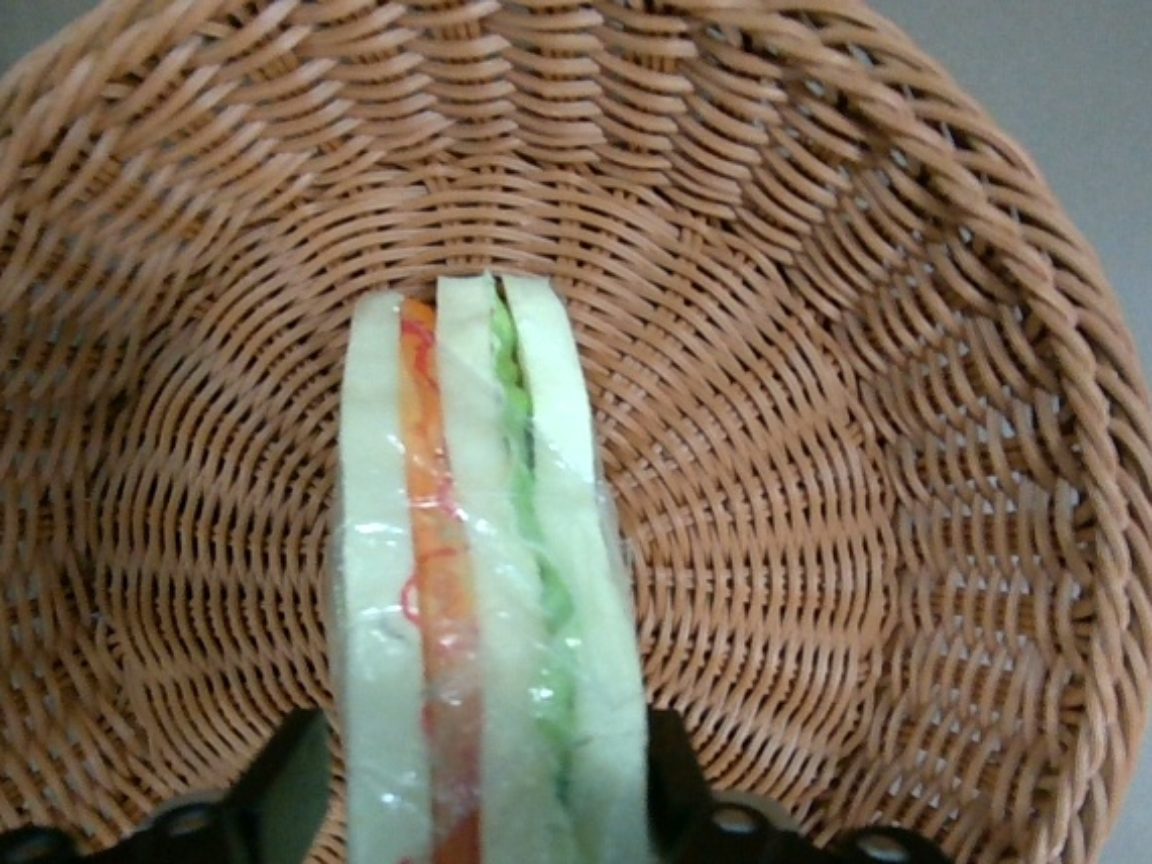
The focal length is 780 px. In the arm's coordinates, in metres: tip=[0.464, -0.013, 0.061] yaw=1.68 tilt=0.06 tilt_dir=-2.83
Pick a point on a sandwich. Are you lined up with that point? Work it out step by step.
Sandwich: at (473, 667)
Spot straight below the gripper: (490, 745)
Error right in the picture ~ 0.001 m
Error up in the picture ~ 0.029 m
Picture right, in the arm's axes = (cos(yaw), sin(yaw)) = (cos(1.68), sin(1.68)) = (-0.109, 0.994)
Picture up, in the arm's axes = (-sin(yaw), cos(yaw)) = (-0.994, -0.109)
Move = error right * picture right + error up * picture up = 0.001 * (-0.109, 0.994) + 0.029 * (-0.994, -0.109) = (-0.029, -0.002) m
Goal = tip + move = (0.464, -0.013) + (-0.029, -0.002) = (0.435, -0.015) m
Length of the move = sqrt((-0.029)**2 + (-0.002)**2) = 0.029 m
Lined up (within 0.02 m)? 0.029 >= 0.02, so no
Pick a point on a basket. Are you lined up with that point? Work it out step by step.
Basket: at (866, 404)
Spot straight below the gripper: (490, 745)
Error right in the picture ~ 0.095 m
Error up in the picture ~ 0.070 m
Picture right, in the arm's axes = (cos(yaw), sin(yaw)) = (cos(1.68), sin(1.68)) = (-0.109, 0.994)
Picture up, in the arm's axes = (-sin(yaw), cos(yaw)) = (-0.994, -0.109)
Move = error right * picture right + error up * picture up = 0.095 * (-0.109, 0.994) + 0.070 * (-0.994, -0.109) = (-0.080, 0.087) m
Goal = tip + move = (0.464, -0.013) + (-0.080, 0.087) = (0.384, 0.074) m
Length of the move = sqrt((-0.080)**2 + 0.087**2) = 0.118 m
Lined up (within 0.02 m)? 0.118 >= 0.02, so no
